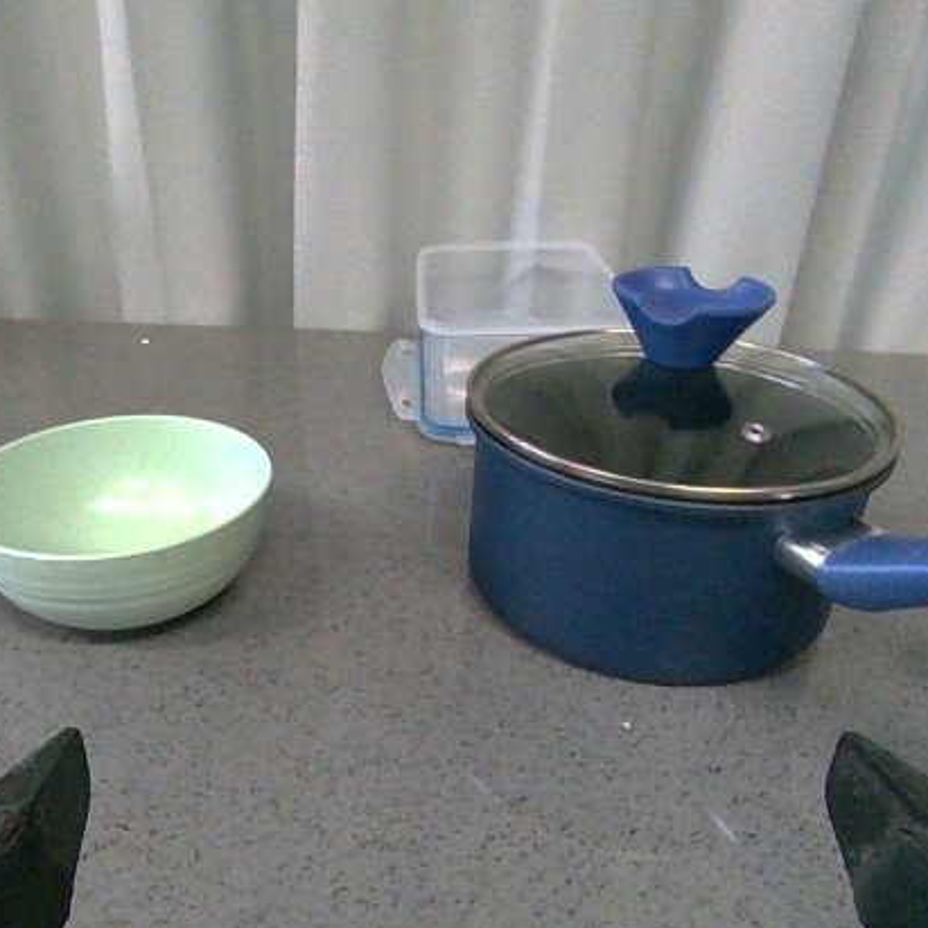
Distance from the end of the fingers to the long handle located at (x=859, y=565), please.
About 23.4 centimetres straight-line.
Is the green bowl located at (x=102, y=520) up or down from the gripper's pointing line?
It's down in the gripper's frame.
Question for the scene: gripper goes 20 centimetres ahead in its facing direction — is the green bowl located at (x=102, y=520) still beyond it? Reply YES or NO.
YES.
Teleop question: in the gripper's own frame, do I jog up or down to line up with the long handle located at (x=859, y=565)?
Shift down.
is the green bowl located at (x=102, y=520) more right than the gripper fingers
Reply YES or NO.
NO.
